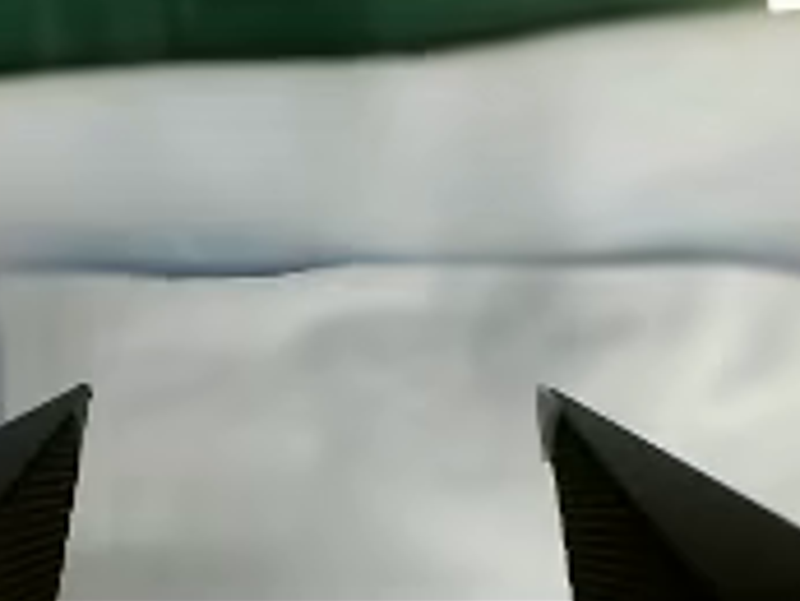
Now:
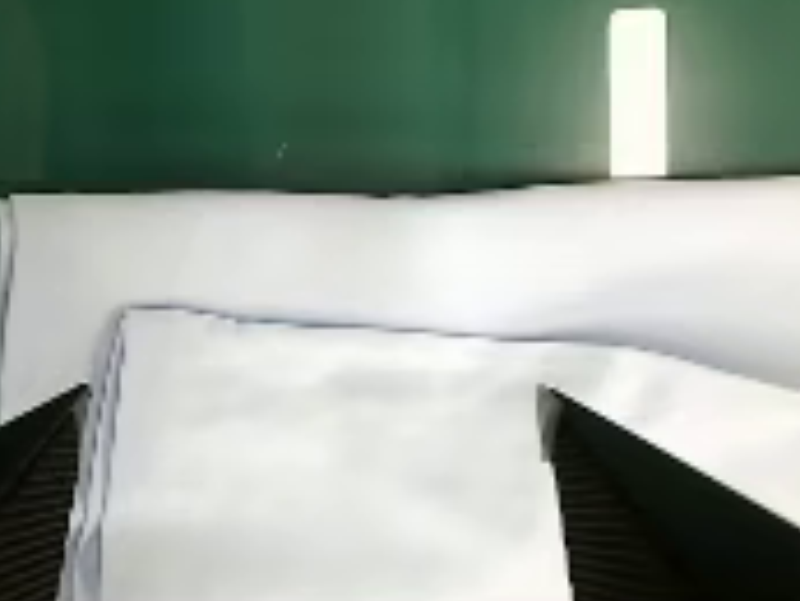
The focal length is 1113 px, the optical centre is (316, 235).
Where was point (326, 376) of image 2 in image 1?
[295, 340]
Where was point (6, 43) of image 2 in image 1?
out of view
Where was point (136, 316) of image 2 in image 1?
[20, 279]
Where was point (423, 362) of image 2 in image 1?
[432, 311]
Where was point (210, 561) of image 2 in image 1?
[163, 593]
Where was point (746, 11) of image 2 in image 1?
out of view
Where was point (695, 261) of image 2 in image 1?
out of view
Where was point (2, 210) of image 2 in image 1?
out of view
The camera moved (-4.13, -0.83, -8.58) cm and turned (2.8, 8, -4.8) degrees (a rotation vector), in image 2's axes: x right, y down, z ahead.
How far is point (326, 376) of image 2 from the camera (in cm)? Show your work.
Same point in image 1: (295, 340)
Lens distortion: small
Corrected for the turn = (295, 340) rotated by (-2.8, -8, 4.8) degrees = (126, 388)
Disparity in x = 126 − 326 = -200 px
Pixels from centre = 126 − 316 = -190 px
Depth = (focal length × move right − pixels from centre × move ahead) ÷ disparity = (1113 × (-4.13) − (-190) × (-8.58)) ÷ (-200) = (-4596.69 − 1630.2) ÷ (-200) = -6226.89 ÷ (-200) = 31.1 cm
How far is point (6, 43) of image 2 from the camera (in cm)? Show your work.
Same point in image 1: out of view, so can't triangulate
Estimated depth ≈ 27.8 cm
